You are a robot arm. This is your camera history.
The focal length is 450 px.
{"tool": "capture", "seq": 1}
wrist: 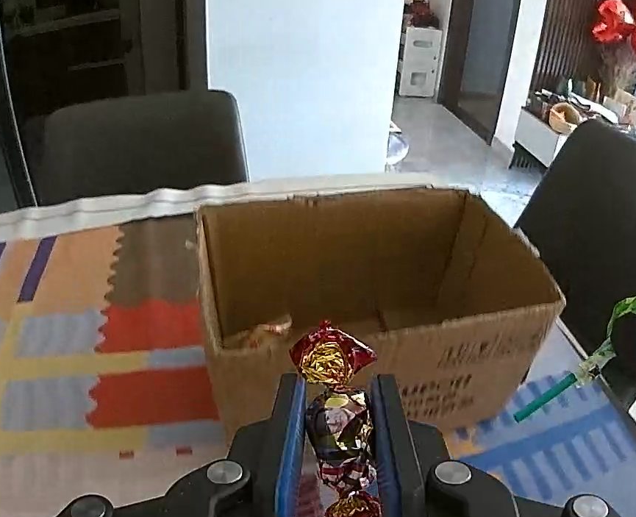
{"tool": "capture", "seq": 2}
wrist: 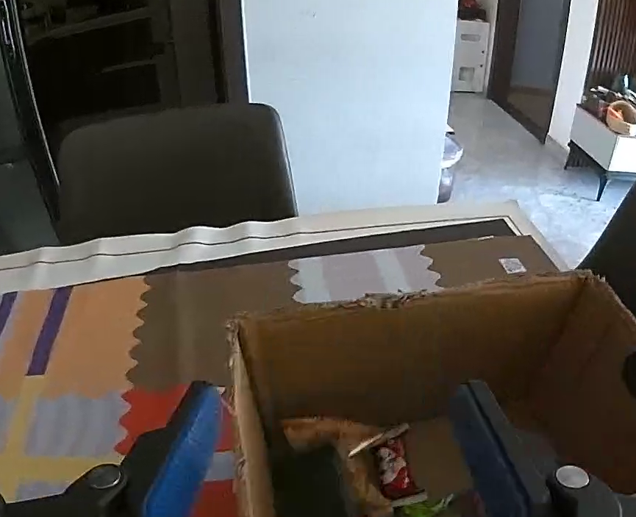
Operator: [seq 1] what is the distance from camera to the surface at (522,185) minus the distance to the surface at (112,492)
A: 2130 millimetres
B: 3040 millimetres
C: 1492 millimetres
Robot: A
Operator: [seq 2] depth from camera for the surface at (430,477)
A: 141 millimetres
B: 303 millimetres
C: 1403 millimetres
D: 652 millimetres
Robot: B
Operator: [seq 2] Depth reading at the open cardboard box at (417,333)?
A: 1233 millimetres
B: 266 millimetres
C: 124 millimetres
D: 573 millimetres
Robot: B
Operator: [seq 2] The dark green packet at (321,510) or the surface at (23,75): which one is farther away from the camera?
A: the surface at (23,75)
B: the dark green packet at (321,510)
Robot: A
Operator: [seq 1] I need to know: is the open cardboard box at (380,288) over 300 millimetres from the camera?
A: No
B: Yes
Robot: B
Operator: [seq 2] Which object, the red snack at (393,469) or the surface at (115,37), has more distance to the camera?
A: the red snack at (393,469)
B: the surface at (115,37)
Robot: B
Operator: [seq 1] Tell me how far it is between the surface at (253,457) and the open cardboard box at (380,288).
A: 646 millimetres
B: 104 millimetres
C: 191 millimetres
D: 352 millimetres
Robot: D
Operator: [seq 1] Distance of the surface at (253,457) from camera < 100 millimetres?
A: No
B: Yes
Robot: B
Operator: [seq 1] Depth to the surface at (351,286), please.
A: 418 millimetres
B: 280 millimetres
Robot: A
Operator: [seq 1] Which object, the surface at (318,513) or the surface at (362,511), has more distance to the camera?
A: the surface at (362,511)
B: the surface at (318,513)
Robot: B
